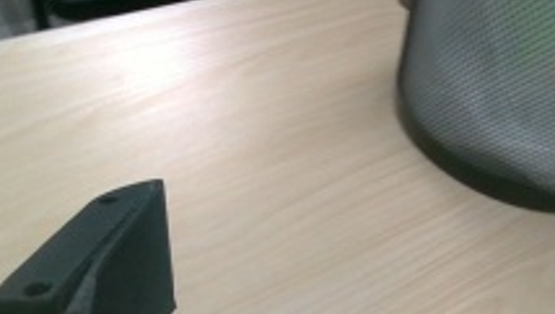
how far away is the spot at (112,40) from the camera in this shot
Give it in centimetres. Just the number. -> 43
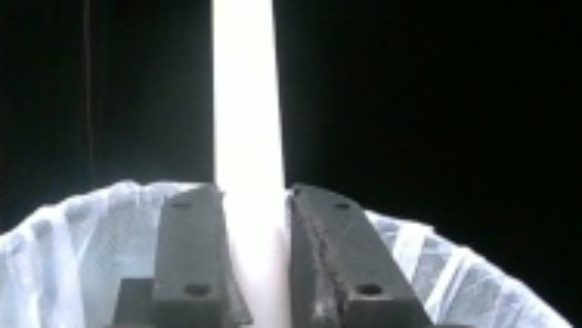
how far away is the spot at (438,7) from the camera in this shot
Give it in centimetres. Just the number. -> 123
